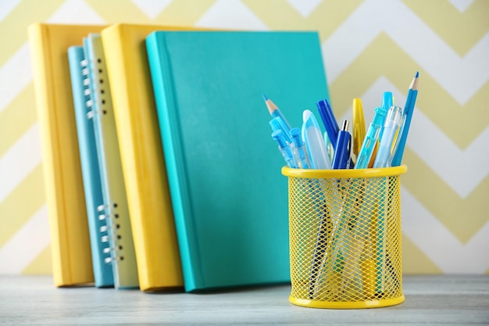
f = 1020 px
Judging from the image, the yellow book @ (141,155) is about 21.7 centimetres long.
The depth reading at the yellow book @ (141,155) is 82.7 centimetres.
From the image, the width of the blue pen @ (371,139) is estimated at 0.9 centimetres.
